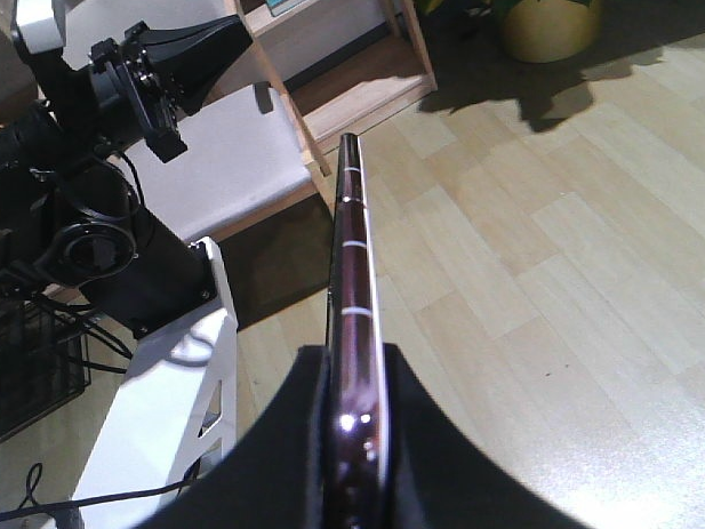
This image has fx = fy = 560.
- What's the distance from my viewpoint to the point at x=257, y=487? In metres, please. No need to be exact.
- 0.07 metres
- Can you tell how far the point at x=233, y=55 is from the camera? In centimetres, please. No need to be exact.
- 42 centimetres
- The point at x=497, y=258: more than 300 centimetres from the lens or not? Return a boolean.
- False
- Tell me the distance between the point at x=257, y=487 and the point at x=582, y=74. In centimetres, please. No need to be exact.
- 179 centimetres
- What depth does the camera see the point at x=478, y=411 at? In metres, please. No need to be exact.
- 1.20 metres
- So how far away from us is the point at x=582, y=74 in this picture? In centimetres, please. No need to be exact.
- 163 centimetres
